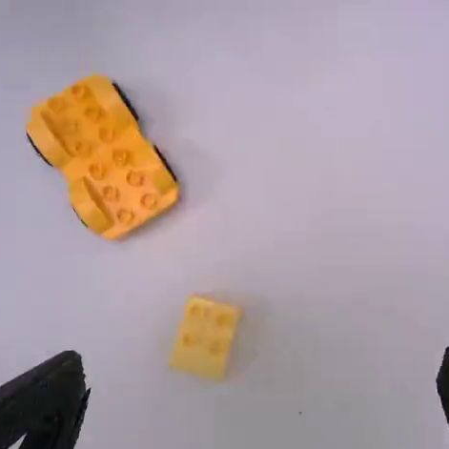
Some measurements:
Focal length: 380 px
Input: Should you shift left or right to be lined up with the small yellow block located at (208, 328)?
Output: left
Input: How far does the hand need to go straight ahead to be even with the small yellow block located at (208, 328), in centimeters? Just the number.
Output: 10
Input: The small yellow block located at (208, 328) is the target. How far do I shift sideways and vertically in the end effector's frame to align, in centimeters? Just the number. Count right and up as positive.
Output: -3, -7
